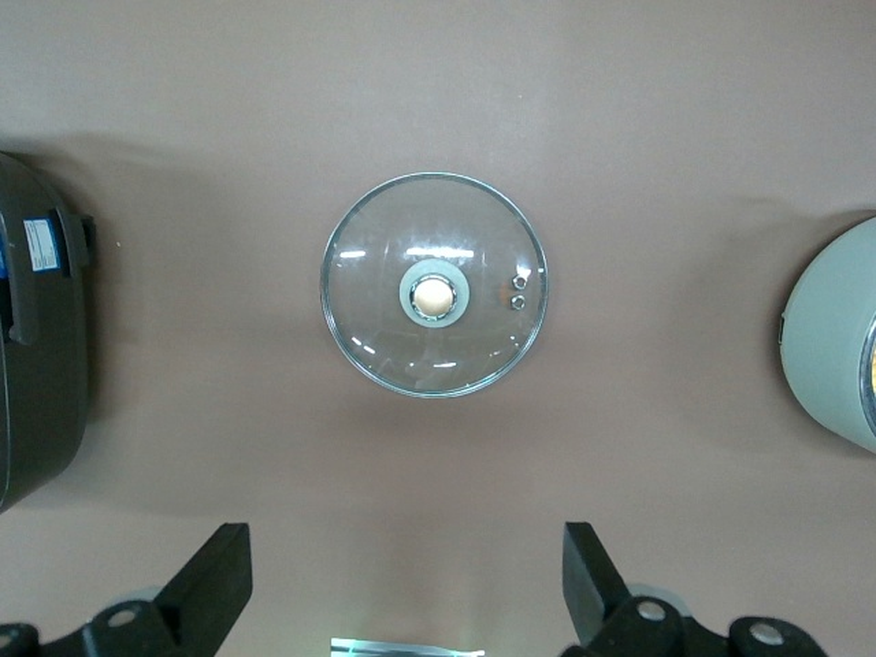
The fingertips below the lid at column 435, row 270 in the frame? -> Yes.
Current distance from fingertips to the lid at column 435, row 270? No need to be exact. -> 38 cm.
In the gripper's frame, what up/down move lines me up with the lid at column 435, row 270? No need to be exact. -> Up by 9 cm.
